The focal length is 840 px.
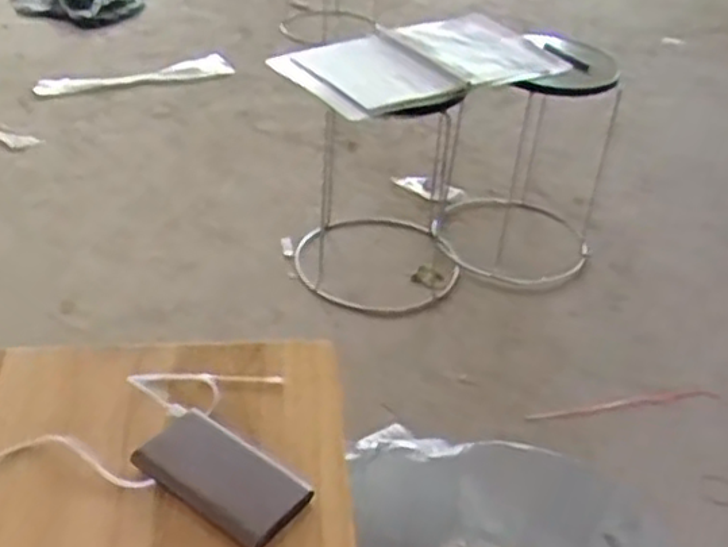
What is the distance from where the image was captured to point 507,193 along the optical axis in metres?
2.20

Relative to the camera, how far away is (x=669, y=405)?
156.7 centimetres

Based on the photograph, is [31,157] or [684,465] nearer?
[684,465]

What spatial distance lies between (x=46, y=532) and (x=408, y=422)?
0.96m

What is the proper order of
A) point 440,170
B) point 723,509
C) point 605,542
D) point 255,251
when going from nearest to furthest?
1. point 605,542
2. point 723,509
3. point 255,251
4. point 440,170

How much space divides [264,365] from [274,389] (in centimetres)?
2.9

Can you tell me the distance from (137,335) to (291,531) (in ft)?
3.56

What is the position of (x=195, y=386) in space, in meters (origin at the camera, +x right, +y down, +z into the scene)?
(-0.147, 0.099, 0.737)

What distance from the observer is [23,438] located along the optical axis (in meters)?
0.68

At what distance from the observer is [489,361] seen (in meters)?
1.62

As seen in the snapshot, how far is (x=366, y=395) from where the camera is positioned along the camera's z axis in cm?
153.1

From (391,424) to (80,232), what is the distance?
0.86m

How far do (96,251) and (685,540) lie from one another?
129.5 cm

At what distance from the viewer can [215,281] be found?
1909mm

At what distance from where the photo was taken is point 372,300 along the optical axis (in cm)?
177.4

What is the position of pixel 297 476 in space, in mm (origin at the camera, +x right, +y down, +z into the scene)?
(-51, 157, 656)

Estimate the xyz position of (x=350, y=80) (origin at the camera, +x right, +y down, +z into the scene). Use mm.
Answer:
(-25, -358, 1554)

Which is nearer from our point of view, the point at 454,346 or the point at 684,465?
the point at 684,465

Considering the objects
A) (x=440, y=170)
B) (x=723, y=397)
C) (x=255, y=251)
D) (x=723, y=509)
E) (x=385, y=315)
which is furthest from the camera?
(x=440, y=170)

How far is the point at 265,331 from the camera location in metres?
1.72

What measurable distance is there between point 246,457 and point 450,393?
0.94 metres

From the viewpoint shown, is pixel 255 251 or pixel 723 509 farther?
pixel 255 251

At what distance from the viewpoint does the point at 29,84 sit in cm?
256.7
